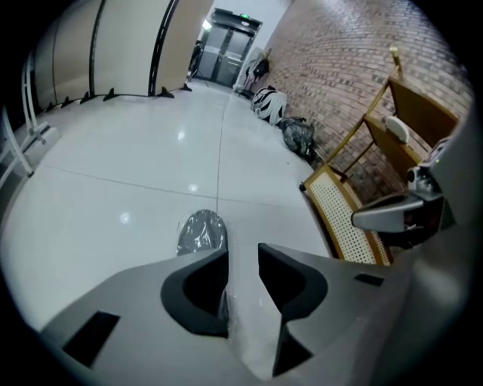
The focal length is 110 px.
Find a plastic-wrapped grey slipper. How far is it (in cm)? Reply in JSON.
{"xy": [204, 232], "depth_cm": 23.2}
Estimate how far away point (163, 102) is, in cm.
70.0
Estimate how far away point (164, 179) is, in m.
0.311
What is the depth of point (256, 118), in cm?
126.2
